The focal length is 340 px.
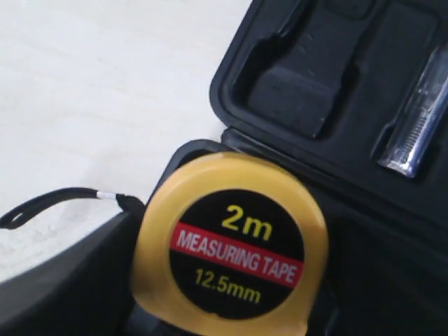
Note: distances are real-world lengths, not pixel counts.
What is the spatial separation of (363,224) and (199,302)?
62mm

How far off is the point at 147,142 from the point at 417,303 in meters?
0.138

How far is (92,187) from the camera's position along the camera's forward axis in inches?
7.08

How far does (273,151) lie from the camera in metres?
0.129

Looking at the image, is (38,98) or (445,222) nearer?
(445,222)

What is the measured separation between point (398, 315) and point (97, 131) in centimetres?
15.8

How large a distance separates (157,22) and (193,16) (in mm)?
20

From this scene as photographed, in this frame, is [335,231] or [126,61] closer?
[335,231]

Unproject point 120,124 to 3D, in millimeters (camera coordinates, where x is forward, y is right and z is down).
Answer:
(181, -54, -15)

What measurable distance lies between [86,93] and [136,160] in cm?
4.8

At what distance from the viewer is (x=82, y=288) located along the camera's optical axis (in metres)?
0.079

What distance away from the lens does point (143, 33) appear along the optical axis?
186 mm

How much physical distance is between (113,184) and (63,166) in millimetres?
31

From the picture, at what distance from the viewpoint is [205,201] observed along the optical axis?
9.7cm

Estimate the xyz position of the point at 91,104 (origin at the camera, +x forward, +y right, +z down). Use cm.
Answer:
(18.7, -7.1, -2.7)

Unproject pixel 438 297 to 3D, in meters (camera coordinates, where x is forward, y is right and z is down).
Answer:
(0.070, 0.043, 0.029)

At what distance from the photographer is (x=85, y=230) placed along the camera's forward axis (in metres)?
0.178

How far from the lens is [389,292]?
7.9 cm

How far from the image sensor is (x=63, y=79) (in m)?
0.192

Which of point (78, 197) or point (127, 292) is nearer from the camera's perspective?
point (127, 292)

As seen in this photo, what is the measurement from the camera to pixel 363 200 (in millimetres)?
123
